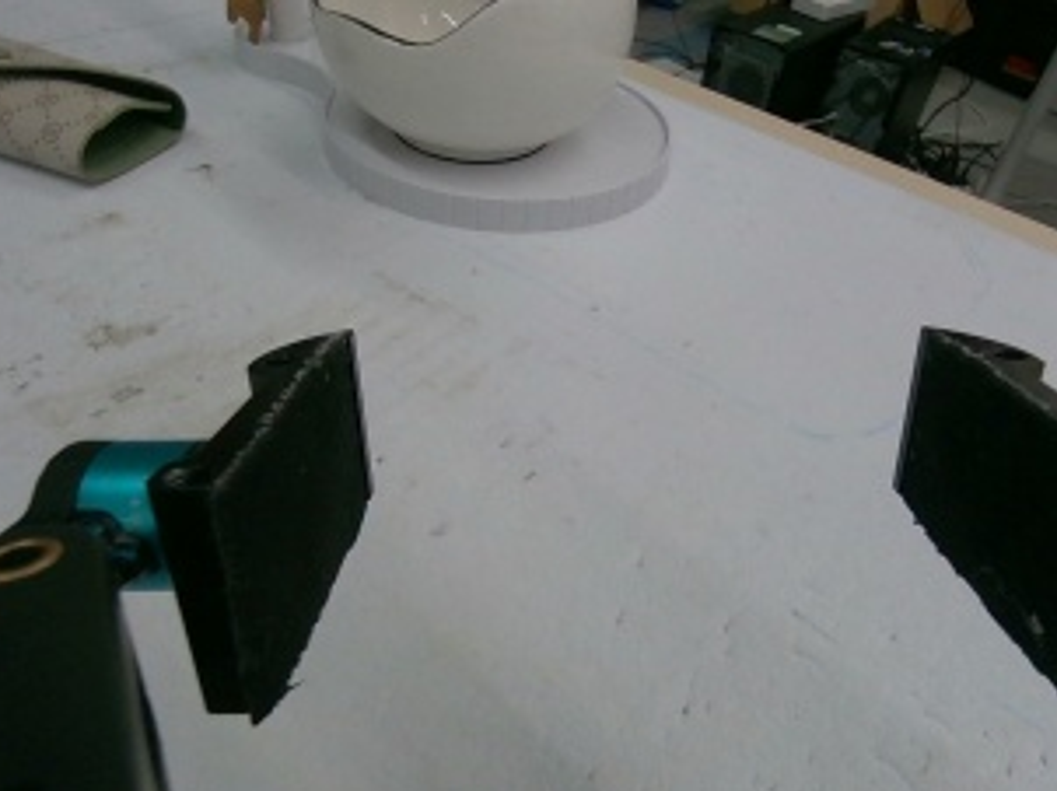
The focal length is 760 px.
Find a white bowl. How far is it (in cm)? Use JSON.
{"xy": [484, 75], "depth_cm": 28.1}
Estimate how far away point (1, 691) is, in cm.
5.3
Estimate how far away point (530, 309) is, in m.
0.282
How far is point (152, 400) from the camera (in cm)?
23.1
